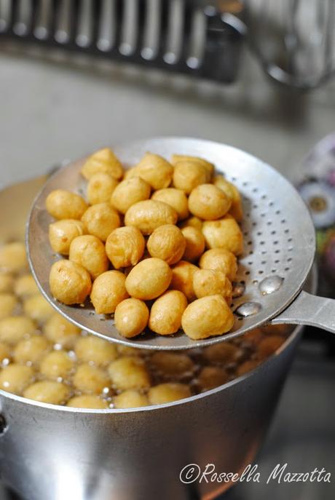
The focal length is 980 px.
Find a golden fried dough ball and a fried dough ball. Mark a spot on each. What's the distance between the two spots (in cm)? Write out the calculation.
Golden fried dough ball: at (150, 215), depth ≈ 44.5 cm
Fried dough ball: at (207, 317), depth ≈ 40.9 cm
Gap across the image ≈ 5.0 cm
Depth gap = 44.5 - 40.9 = 3.6 cm
Distance = √(gap across the image² + depth gap²) = √(5.0² + 3.6²) = 6.2 cm
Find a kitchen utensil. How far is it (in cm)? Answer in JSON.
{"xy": [258, 260], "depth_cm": 45.5}
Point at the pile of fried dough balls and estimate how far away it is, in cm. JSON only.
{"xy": [149, 244], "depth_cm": 43.7}
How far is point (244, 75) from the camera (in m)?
0.651
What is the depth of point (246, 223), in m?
0.476
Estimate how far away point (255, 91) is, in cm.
65.7
